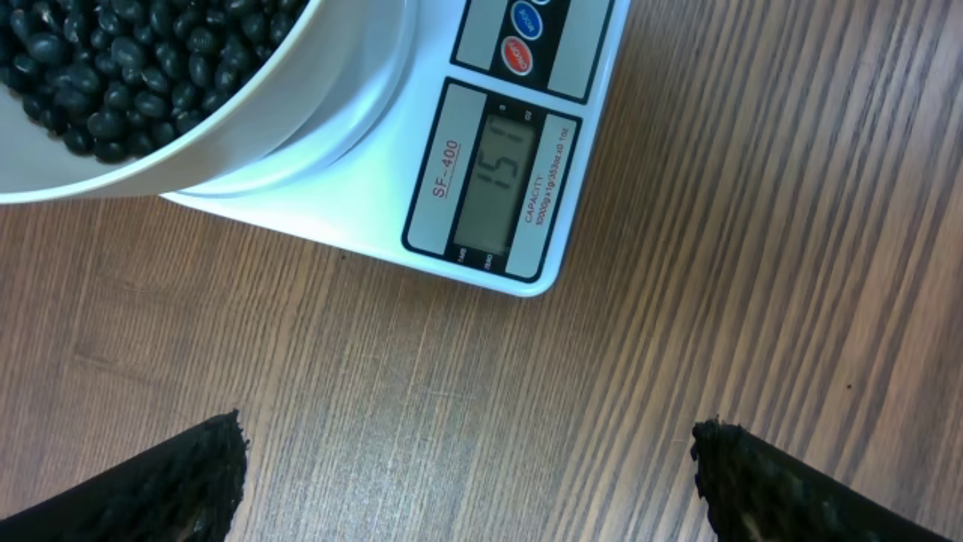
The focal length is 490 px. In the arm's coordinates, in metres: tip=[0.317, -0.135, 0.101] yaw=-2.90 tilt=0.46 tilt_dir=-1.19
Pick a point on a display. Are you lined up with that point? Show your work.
Display: pixel (497, 179)
Going straight down, the gripper lands at: (497, 352)
Offset right in the image: about 0.000 m
Offset up in the image: about 0.069 m
Image right, in the arm's axes = (cos(yaw), sin(yaw)) = (cos(-2.90), sin(-2.90)) = (-0.971, -0.239)
Image up, in the arm's axes = (-sin(yaw), cos(yaw)) = (0.239, -0.971)
Move = offset right * image right + offset up * image up = 0.000 * (-0.971, -0.239) + 0.069 * (0.239, -0.971) = (0.016, -0.067) m
Target = tip + move = (0.317, -0.135) + (0.016, -0.067) = (0.333, -0.202) m
Length of the move = sqrt(0.016^2 + (-0.067)^2) = 0.069 m
Lined up (within 0.02 m)? 0.069 >= 0.02, so no
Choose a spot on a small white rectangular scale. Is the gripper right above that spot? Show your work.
Small white rectangular scale: pixel (446, 197)
Going straight down, the gripper lands at: (497, 352)
Offset right in the image: about -0.020 m
Offset up in the image: about 0.062 m
Image right, in the arm's axes = (cos(yaw), sin(yaw)) = (cos(-2.90), sin(-2.90)) = (-0.971, -0.239)
Image up, in the arm's axes = (-sin(yaw), cos(yaw)) = (0.239, -0.971)
Move = offset right * image right + offset up * image up = -0.020 * (-0.971, -0.239) + 0.062 * (0.239, -0.971) = (0.034, -0.055) m
Target = tip + move = (0.317, -0.135) + (0.034, -0.055) = (0.351, -0.190) m
Length of the move = sqrt(0.034^2 + (-0.055)^2) = 0.065 m
Lined up (within 0.02 m)? 0.065 >= 0.02, so no
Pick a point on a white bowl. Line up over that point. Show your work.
White bowl: pixel (243, 133)
Going straight down, the gripper lands at: (497, 352)
Offset right in the image: about -0.058 m
Offset up in the image: about 0.066 m
Image right, in the arm's axes = (cos(yaw), sin(yaw)) = (cos(-2.90), sin(-2.90)) = (-0.971, -0.239)
Image up, in the arm's axes = (-sin(yaw), cos(yaw)) = (0.239, -0.971)
Move = offset right * image right + offset up * image up = -0.058 * (-0.971, -0.239) + 0.066 * (0.239, -0.971) = (0.072, -0.050) m
Target = tip + move = (0.317, -0.135) + (0.072, -0.050) = (0.389, -0.185) m
Length of the move = sqrt(0.072^2 + (-0.050)^2) = 0.088 m
Lined up already (within 0.02 m)? 0.088 >= 0.02, so no
